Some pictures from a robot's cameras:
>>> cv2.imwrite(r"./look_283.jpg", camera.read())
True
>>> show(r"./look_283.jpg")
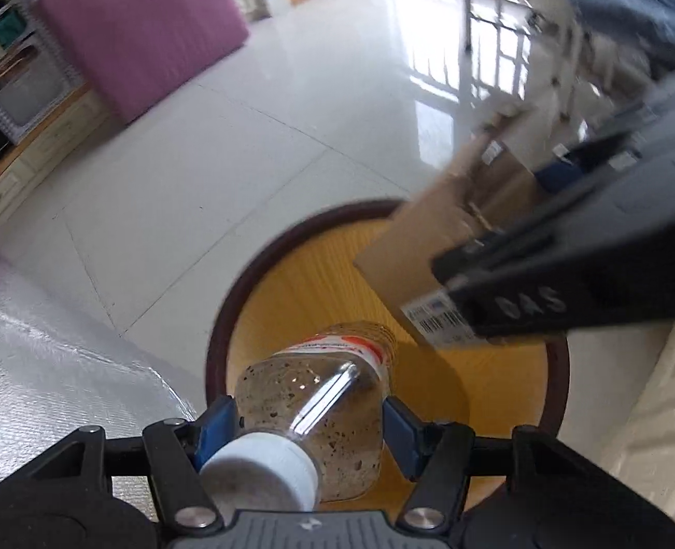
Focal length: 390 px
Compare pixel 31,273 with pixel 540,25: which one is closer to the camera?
Pixel 31,273
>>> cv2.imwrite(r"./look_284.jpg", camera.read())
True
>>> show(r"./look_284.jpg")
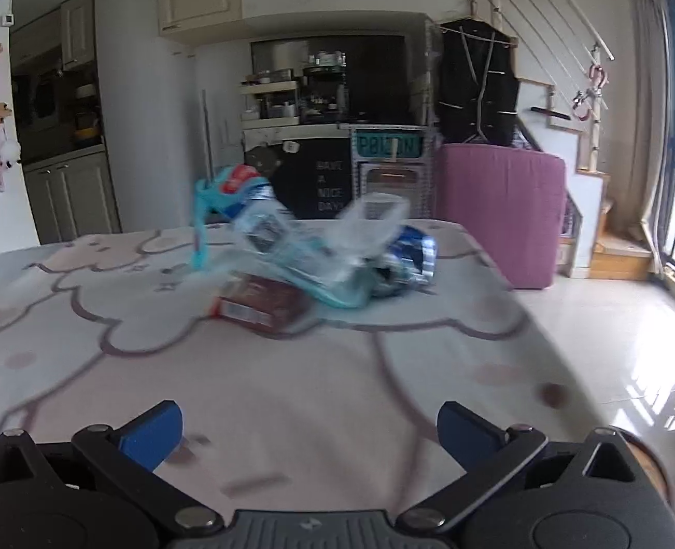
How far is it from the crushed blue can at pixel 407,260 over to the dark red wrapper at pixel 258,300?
0.16 meters
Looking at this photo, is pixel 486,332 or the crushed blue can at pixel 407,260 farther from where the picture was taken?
The crushed blue can at pixel 407,260
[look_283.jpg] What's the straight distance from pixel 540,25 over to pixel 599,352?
1.55 meters
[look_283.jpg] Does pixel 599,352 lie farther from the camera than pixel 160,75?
No
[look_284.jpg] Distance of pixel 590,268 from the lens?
2.17 meters
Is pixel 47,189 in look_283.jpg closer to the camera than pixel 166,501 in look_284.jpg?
No
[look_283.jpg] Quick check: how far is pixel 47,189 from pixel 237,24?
1.15 meters
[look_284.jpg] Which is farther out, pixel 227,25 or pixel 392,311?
Pixel 227,25
